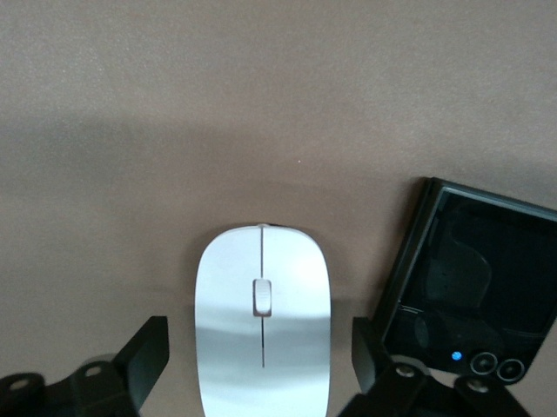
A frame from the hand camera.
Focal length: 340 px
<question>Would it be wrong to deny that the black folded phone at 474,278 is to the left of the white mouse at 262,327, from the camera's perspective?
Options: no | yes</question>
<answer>no</answer>
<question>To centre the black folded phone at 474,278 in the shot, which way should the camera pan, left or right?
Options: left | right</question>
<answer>right</answer>
